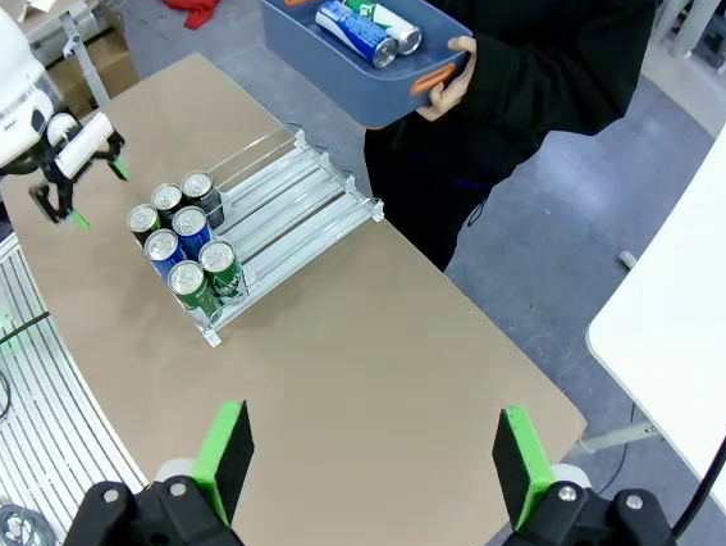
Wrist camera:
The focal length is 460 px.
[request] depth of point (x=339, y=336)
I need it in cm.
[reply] About 73.0 centimeters.
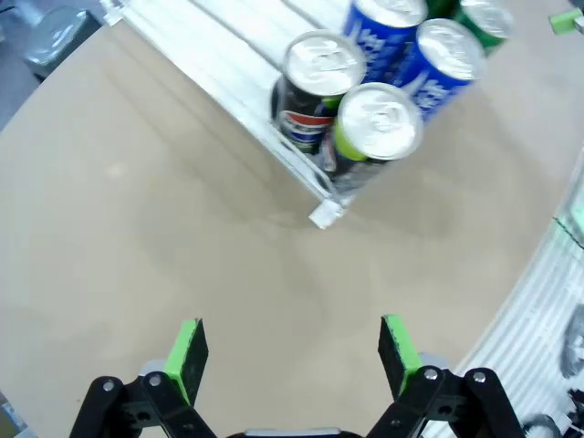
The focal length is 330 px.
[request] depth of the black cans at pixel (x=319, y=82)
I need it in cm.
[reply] About 19.0 centimeters.
